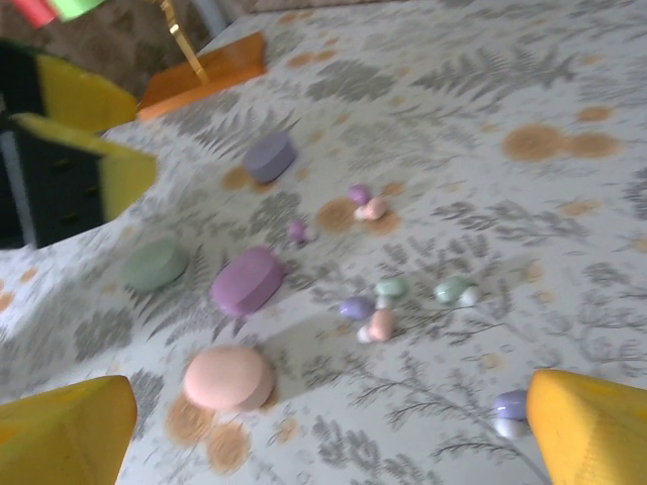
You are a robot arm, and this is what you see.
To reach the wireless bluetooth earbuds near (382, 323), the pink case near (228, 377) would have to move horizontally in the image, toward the right.
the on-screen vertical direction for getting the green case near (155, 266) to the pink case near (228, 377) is down
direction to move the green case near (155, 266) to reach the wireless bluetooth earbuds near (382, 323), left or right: right
